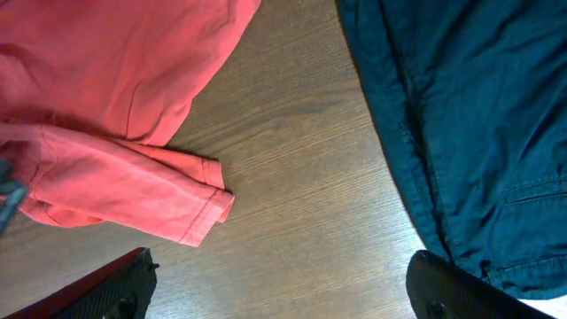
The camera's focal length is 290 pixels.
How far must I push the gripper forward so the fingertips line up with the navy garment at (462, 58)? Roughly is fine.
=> Close to 18 centimeters.
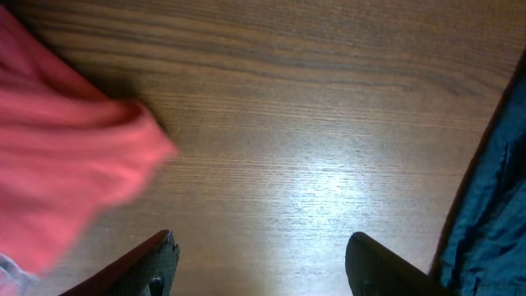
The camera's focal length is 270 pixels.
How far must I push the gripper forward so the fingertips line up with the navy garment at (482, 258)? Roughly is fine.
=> Close to 13 centimeters.
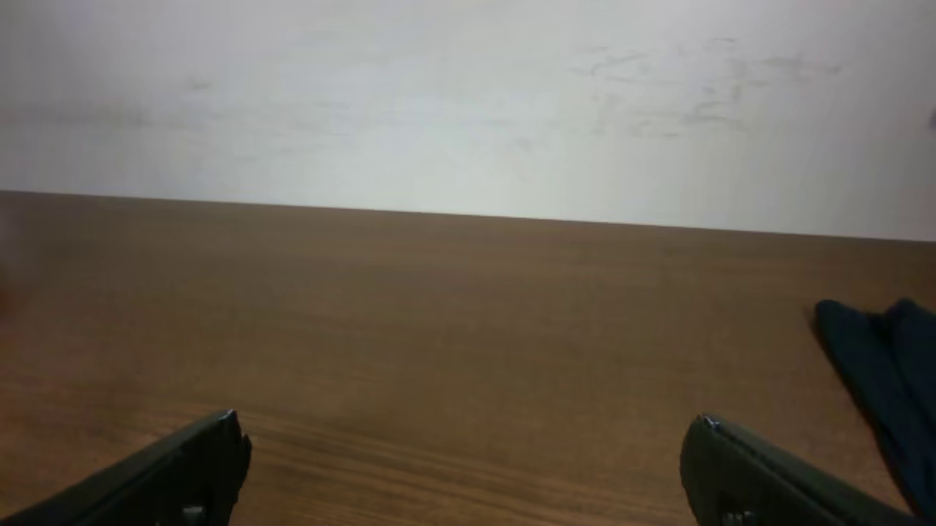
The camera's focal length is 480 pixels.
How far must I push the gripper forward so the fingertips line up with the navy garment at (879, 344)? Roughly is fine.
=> Close to 24 centimeters.
